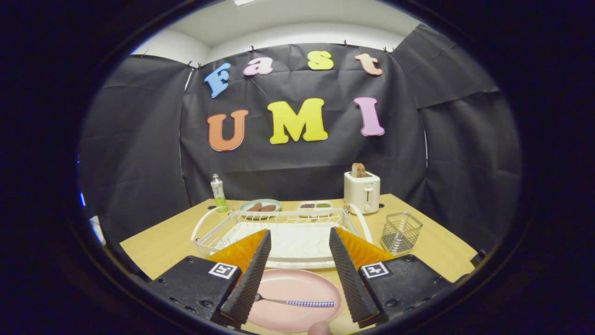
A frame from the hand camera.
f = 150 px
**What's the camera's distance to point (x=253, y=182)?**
89.2 cm

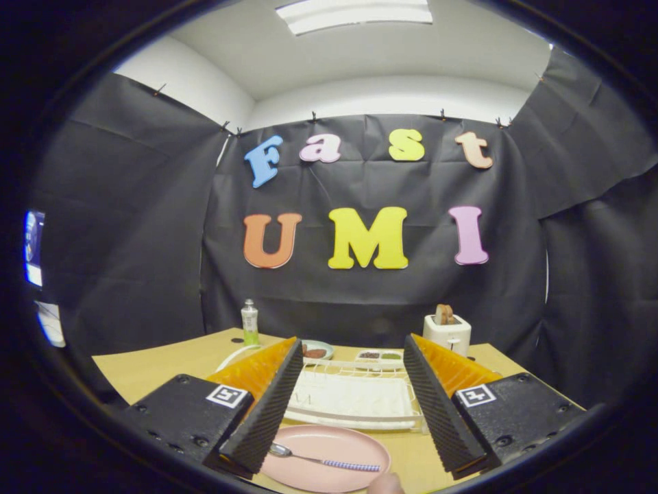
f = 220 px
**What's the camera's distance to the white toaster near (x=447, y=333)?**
49.4 cm

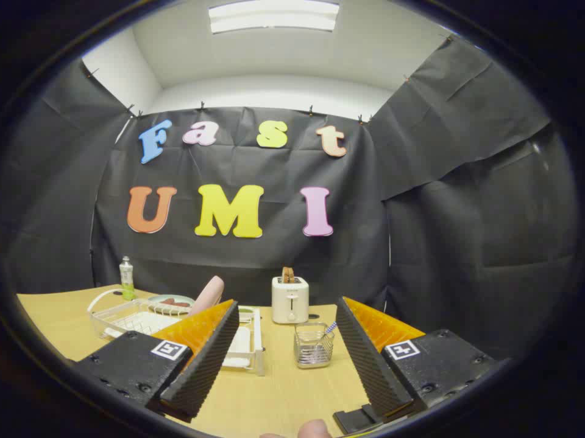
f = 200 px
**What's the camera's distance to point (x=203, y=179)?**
96.8 cm

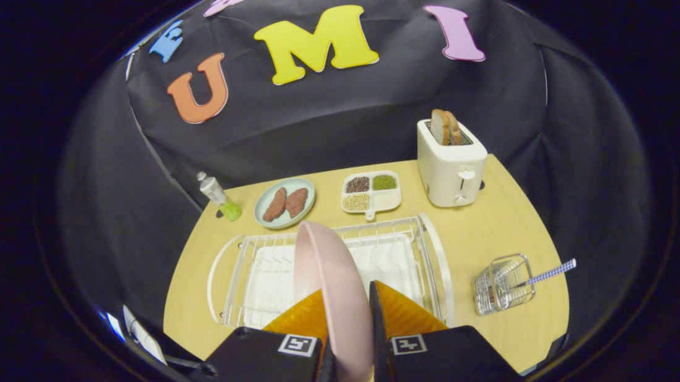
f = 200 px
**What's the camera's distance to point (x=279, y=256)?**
43.3 cm

